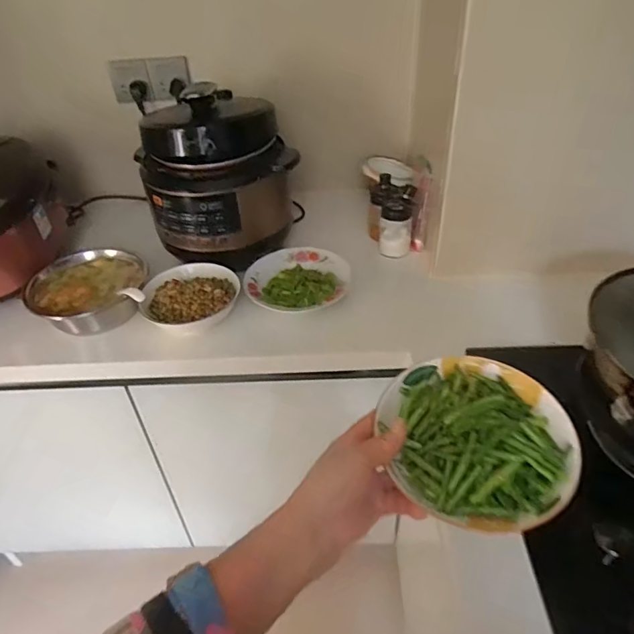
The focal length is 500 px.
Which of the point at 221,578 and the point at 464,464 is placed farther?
the point at 464,464

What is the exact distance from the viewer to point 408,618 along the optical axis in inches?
45.28

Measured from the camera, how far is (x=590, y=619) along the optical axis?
0.513 m

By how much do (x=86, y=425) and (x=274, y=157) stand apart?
933mm

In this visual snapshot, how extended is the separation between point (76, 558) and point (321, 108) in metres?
1.388

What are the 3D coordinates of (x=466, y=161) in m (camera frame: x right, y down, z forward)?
(0.284, -0.296, 0.960)

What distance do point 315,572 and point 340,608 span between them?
100.2 cm

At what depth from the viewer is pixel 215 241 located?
0.929m

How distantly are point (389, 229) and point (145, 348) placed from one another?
0.535 metres

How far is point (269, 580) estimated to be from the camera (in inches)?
14.56

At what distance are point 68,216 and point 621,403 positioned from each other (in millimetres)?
1098

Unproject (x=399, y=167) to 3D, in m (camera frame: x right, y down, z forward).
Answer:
(0.181, -0.327, 1.103)

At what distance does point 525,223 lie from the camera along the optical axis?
100.3cm

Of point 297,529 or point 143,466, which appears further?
point 143,466

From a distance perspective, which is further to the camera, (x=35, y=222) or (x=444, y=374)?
(x=35, y=222)

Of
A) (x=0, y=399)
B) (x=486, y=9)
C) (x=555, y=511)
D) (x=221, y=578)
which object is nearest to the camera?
(x=221, y=578)

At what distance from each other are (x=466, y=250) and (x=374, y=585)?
0.836 meters

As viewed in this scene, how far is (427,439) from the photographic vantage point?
465 mm

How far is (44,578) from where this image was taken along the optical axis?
137.9 cm

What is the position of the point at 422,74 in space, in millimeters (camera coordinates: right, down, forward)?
(227, -522, 1083)

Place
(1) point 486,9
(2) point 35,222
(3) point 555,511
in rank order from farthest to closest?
1. (2) point 35,222
2. (1) point 486,9
3. (3) point 555,511

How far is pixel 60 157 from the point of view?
4.766ft

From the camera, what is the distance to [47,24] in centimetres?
132.0
